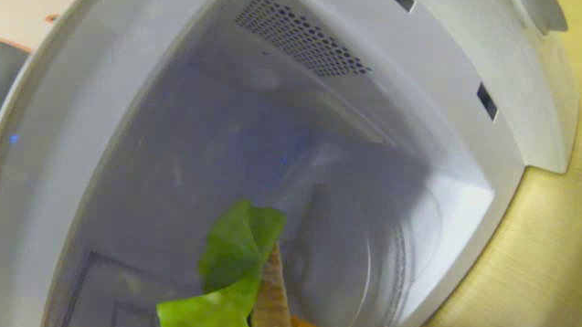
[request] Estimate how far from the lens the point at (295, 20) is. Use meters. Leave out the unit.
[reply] 0.095
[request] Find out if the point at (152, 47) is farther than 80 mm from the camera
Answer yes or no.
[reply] No
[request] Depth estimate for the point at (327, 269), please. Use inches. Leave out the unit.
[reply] 7.8
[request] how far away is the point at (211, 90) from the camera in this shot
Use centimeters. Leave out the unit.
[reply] 26.9
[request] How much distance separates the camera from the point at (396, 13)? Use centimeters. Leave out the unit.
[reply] 8.8
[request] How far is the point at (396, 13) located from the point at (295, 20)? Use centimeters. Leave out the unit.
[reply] 3.8
